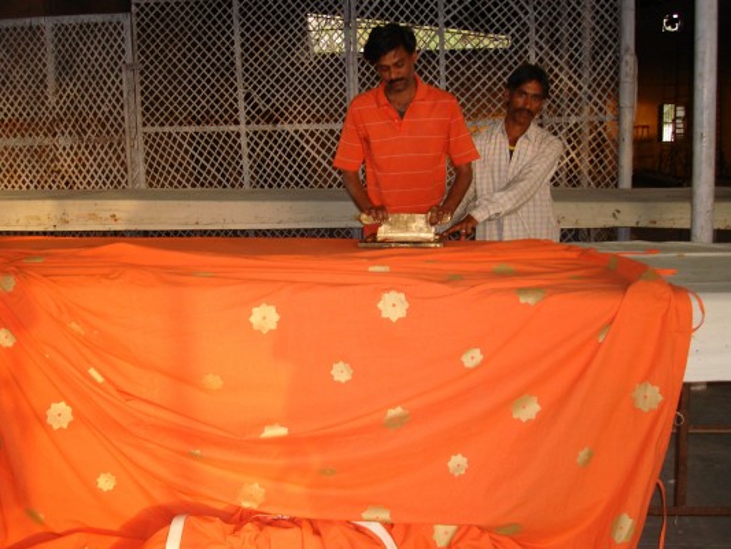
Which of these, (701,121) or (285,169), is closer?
(701,121)

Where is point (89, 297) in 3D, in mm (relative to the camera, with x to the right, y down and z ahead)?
(-790, 65, 2212)

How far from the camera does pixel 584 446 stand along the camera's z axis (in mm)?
2131

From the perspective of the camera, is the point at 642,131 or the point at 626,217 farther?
the point at 642,131

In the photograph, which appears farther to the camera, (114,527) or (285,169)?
(285,169)

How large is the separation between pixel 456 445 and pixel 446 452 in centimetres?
3

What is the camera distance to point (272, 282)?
2203 mm

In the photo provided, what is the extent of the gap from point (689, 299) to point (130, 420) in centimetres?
159

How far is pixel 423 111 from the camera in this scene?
349 cm

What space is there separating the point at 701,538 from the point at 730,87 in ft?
64.1

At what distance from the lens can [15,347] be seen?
2.28 meters

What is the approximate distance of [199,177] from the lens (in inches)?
329

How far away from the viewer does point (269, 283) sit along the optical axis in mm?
2197

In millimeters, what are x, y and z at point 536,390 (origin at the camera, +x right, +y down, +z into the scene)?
(469, 317, 2135)

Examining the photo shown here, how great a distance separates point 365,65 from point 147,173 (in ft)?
8.09

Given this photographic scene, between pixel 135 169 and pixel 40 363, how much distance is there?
18.5 ft

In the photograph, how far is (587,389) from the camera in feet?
6.93

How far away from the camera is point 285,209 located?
555cm

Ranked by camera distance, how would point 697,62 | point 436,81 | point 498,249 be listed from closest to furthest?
point 498,249 → point 697,62 → point 436,81

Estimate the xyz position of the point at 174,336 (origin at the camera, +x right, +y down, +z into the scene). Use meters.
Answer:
(-0.54, 0.18, 2.18)

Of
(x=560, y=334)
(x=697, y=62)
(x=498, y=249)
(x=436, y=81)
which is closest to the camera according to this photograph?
(x=560, y=334)

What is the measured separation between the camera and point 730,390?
492 cm

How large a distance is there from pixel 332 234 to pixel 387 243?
5506 millimetres
